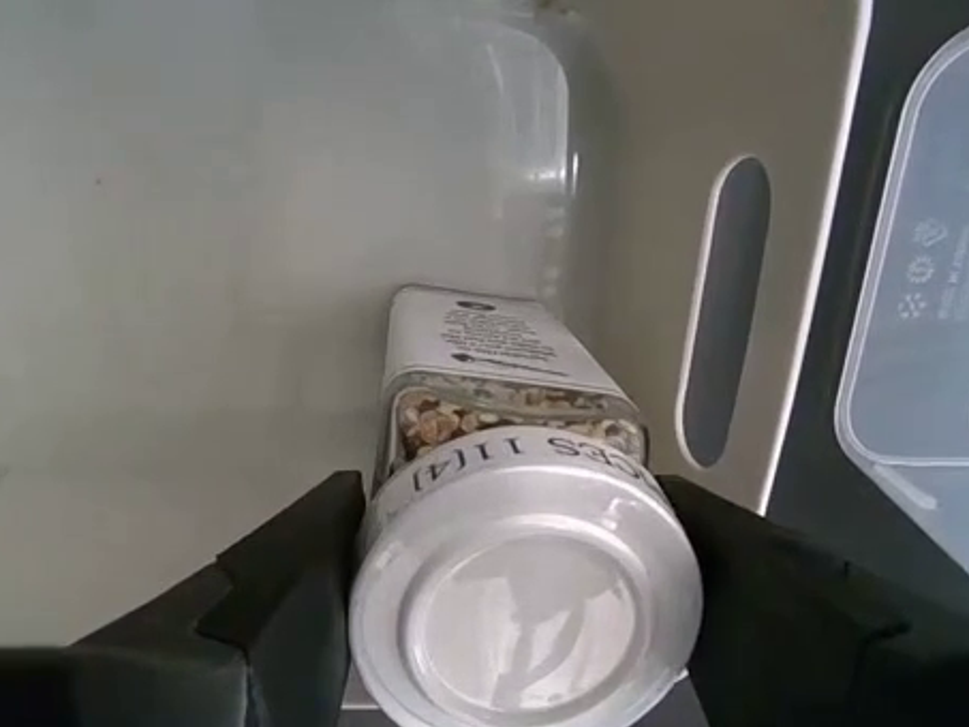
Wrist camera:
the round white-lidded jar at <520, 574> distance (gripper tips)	30 mm.
